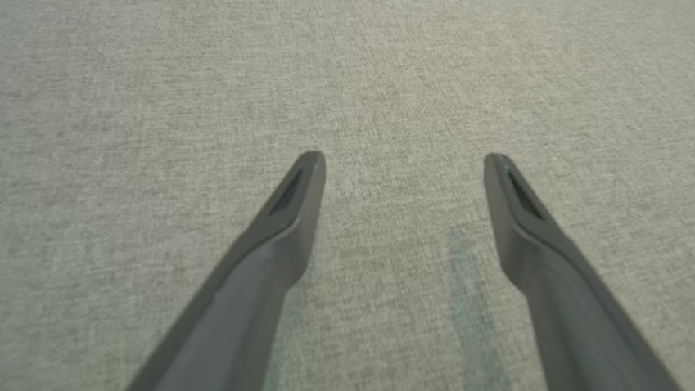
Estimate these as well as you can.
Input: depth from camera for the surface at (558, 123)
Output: Relative to the camera, the surface at (558, 123) sits at a depth of 15.3 cm.
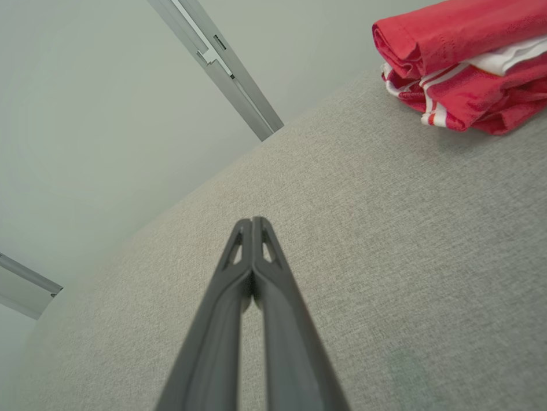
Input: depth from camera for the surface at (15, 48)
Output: Relative to the camera, the surface at (15, 48) sits at a depth of 55.1 cm.
